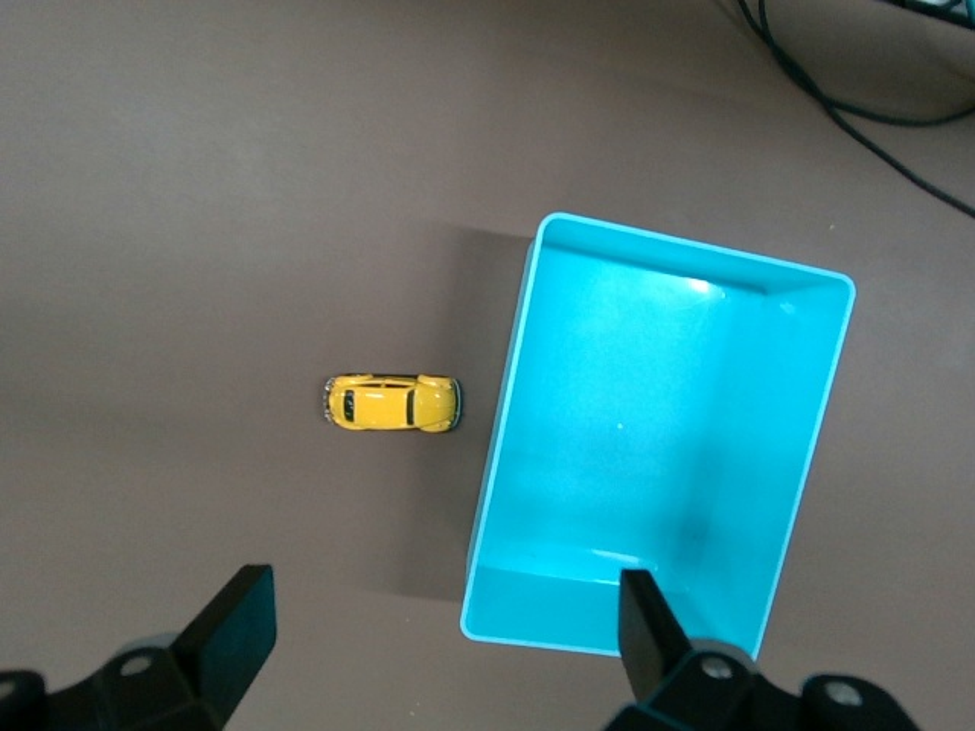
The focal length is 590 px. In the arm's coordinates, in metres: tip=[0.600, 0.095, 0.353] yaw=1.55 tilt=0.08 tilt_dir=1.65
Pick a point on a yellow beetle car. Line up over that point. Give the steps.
Yellow beetle car: at (360, 402)
Where the gripper would land: (443, 397)
Offset right in the picture ≈ -0.066 m
Offset up in the picture ≈ -0.001 m
Picture right, in the arm's axes = (cos(yaw), sin(yaw)) = (cos(1.55), sin(1.55)) = (0.021, 1.000)
Picture up, in the arm's axes = (-sin(yaw), cos(yaw)) = (-1.000, 0.021)
Move = offset right * picture right + offset up * picture up = -0.066 * (0.021, 1.000) + (-0.001) * (-1.000, 0.021) = (0.000, -0.066) m
Goal = tip + move = (0.600, 0.095) + (0.000, -0.066) = (0.600, 0.029) m
Length of the move = sqrt(0.000^2 + (-0.066)^2) = 0.066 m
Lined up to begin with (within 0.02 m)? 0.066 >= 0.02, so no
